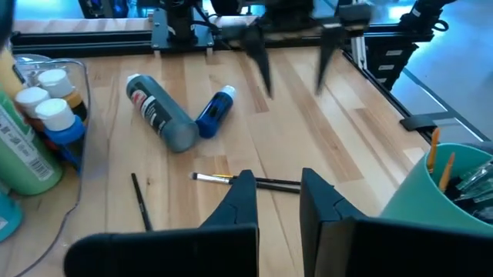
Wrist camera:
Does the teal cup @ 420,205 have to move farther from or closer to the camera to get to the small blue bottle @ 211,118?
farther
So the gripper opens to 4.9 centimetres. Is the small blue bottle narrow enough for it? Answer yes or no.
yes
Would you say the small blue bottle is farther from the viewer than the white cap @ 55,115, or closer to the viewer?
farther
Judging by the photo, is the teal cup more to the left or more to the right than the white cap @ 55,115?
right
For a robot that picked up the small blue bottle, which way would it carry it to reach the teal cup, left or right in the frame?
right
